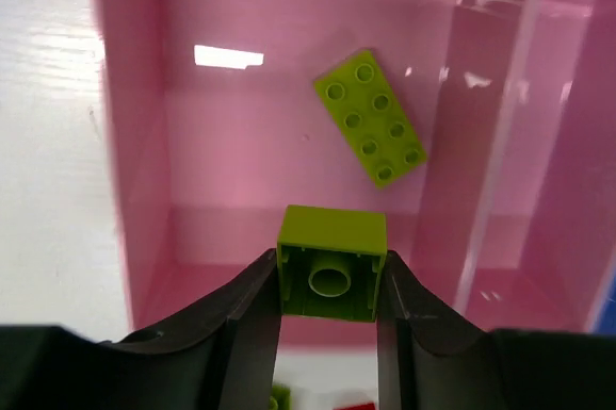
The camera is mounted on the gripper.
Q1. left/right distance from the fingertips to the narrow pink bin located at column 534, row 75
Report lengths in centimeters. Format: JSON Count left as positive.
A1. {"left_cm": -11.1}

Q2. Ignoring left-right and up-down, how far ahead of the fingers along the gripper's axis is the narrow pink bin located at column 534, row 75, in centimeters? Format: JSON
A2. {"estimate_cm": 12.3}

